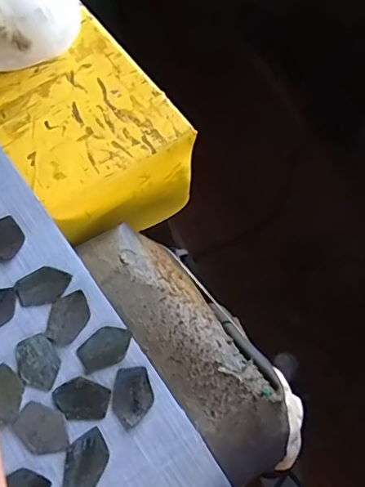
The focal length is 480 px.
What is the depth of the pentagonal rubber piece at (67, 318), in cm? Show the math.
Endpoints: (86, 298), (47, 337)
Actual size ≈ 5.5 cm
Size in pixels = √((86 - 47)² + (337 - 298)²) = 55 px
Distance from the camera = focal length × actual size / size in pixels = 480 × 5.5 / 55 = 48.0 cm
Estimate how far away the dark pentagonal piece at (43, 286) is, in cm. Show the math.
Endpoints: (19, 302), (71, 274)
Actual size ≈ 6.0 cm
Size in pixels = √((71 - 19)² + (302 - 274)²) = 59 px
Distance from the camera = focal length × actual size / size in pixels = 480 × 6.0 / 59 = 48.8 cm
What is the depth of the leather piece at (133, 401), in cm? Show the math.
Endpoints: (131, 366), (131, 428)
Actual size ≈ 5.8 cm
Size in pixels = 428 - 366 = 62 px
Distance from the camera = focal length × actual size / size in pixels = 480 × 5.8 / 62 = 44.9 cm
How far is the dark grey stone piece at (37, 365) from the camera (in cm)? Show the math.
Endpoints: (42, 333), (42, 390)
Actual size ≈ 5.6 cm
Size in pixels = 390 - 333 = 57 px
Distance from the camera = focal length × actual size / size in pixels = 480 × 5.6 / 57 = 47.2 cm
